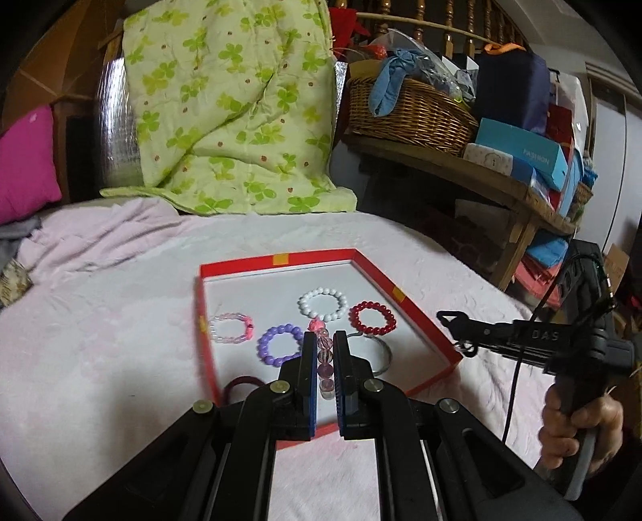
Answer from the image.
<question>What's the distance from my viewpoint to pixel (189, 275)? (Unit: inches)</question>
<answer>Somewhere near 14.1 in.</answer>
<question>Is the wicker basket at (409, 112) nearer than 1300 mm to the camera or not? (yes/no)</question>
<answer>Yes</answer>
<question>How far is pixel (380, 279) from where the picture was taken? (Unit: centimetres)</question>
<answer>Around 38.1 cm.</answer>
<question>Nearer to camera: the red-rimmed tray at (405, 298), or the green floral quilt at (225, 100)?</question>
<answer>Going with the red-rimmed tray.</answer>
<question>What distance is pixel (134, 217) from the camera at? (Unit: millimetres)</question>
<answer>It's 409 mm away.</answer>
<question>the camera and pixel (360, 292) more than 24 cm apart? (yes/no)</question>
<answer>Yes</answer>
